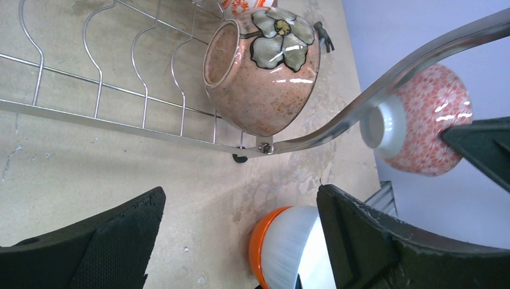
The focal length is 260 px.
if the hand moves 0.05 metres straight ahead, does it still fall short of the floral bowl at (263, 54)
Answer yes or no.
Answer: yes
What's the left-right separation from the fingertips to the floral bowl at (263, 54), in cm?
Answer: right by 1.1
